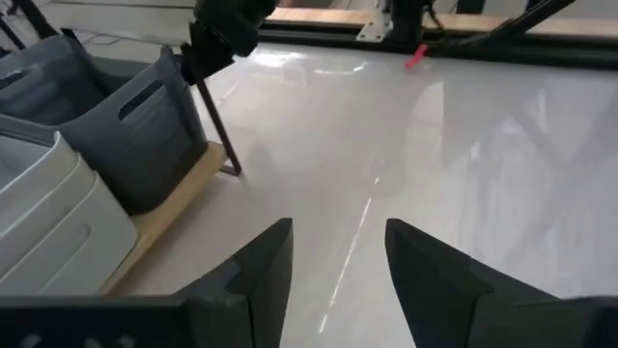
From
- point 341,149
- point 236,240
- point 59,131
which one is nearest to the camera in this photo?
point 59,131

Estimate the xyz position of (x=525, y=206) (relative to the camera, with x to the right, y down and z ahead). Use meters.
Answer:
(0.227, 0.031, 0.328)

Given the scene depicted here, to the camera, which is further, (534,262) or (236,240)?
(236,240)

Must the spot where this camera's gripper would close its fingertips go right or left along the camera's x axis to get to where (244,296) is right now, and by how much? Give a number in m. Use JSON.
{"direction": "left", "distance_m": 0.022}

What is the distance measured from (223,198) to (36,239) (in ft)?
0.625

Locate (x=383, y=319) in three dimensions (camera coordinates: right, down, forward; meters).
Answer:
(0.064, 0.126, 0.277)

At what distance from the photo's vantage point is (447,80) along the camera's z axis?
48.9cm

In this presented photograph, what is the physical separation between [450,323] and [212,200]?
14.35 inches

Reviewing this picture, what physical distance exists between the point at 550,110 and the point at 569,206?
160 mm

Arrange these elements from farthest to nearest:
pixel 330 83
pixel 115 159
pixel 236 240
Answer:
pixel 330 83 → pixel 236 240 → pixel 115 159

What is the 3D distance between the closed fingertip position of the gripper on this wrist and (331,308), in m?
0.208

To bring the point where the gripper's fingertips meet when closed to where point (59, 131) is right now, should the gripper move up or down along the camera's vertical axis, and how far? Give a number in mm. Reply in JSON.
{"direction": "up", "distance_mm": 56}

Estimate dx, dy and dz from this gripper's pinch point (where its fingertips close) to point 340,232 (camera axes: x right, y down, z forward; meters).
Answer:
(0.021, 0.041, 0.231)

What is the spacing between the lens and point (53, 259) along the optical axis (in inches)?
9.67

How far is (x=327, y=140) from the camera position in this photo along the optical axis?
0.438 meters

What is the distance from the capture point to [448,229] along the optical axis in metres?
0.324

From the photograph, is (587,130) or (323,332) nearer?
(323,332)

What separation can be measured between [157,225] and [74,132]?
0.121 m

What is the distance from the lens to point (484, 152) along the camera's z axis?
38.5 cm

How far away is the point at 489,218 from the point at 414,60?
318 mm

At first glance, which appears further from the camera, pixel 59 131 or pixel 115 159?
pixel 115 159

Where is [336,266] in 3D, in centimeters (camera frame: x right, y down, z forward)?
(2.5, 9.0, 31.6)

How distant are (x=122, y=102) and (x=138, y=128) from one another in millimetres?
32

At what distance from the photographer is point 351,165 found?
402 millimetres

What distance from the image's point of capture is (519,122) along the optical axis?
1.343 feet

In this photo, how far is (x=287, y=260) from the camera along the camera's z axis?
9.1cm

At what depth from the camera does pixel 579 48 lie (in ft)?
1.538
